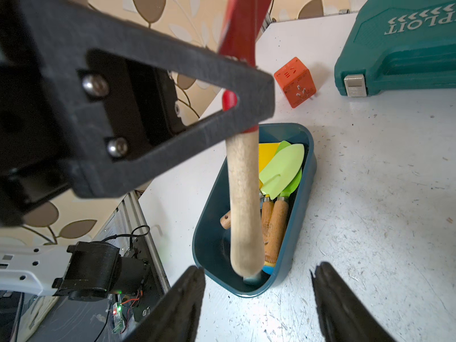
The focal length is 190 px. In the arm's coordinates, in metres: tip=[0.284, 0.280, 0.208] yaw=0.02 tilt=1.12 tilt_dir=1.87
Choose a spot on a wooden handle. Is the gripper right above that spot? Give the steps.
Wooden handle: at (277, 223)
Spot straight below the gripper: (336, 293)
Offset right in the image ≈ -0.056 m
Offset up in the image ≈ 0.080 m
Image right, in the arm's axes = (cos(yaw), sin(yaw)) = (cos(0.02), sin(0.02)) = (1.000, 0.020)
Image up, in the arm's axes = (-sin(yaw), cos(yaw)) = (-0.020, 1.000)
Move = offset right × image right + offset up × image up = -0.056 × (1.000, 0.020) + 0.080 × (-0.020, 1.000) = (-0.058, 0.079) m
Target = tip + move = (0.284, 0.280) + (-0.058, 0.079) = (0.226, 0.359) m
Distance to move = √((-0.058)² + 0.079²) = 0.098 m
Lined up (within 0.02 m)? 0.098 ≥ 0.02, so no
